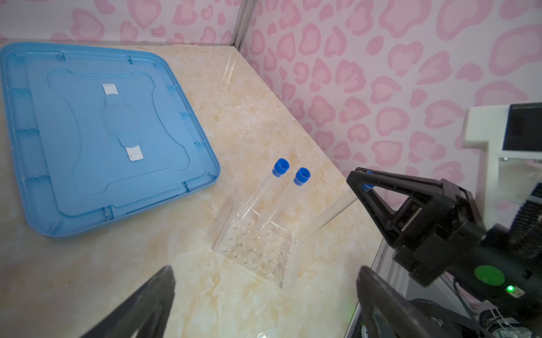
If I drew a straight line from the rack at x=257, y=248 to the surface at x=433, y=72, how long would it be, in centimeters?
49 cm
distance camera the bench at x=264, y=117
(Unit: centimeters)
52 cm
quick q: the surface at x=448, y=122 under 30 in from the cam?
Yes
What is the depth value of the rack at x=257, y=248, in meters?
0.33 m
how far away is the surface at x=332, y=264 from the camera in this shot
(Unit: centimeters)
38 cm
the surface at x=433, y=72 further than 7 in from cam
Yes
